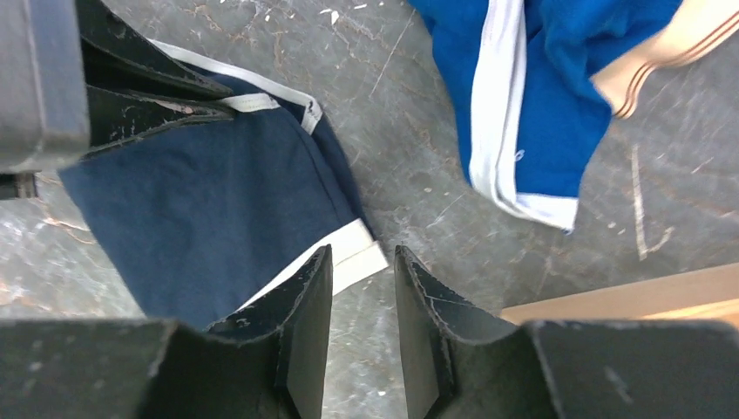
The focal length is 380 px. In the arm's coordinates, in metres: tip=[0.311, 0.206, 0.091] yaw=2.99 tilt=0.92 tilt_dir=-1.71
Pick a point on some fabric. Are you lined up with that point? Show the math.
Fabric: pixel (216, 201)
Where the gripper would land, going straight down: (368, 243)
Offset right in the image ≈ -0.091 m
Offset up in the image ≈ 0.026 m
Image right, in the arm's axes = (cos(yaw), sin(yaw)) = (cos(2.99), sin(2.99)) = (-0.989, 0.151)
Image up, in the arm's axes = (-sin(yaw), cos(yaw)) = (-0.151, -0.989)
Move = offset right × image right + offset up × image up = -0.091 × (-0.989, 0.151) + 0.026 × (-0.151, -0.989) = (0.086, -0.039) m
Goal = tip + move = (0.311, 0.206) + (0.086, -0.039) = (0.397, 0.167) m
Length of the move = √(0.086² + (-0.039)²) = 0.094 m
Lined up (within 0.02 m)? 0.094 ≥ 0.02, so no
